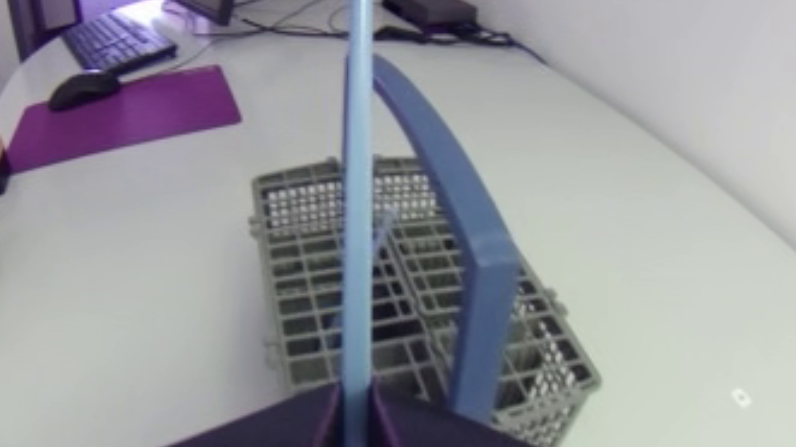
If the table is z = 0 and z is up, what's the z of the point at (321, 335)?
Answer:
approximately 12.0 cm
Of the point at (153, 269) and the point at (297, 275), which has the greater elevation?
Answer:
the point at (297, 275)
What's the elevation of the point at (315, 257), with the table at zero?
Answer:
approximately 12.1 cm
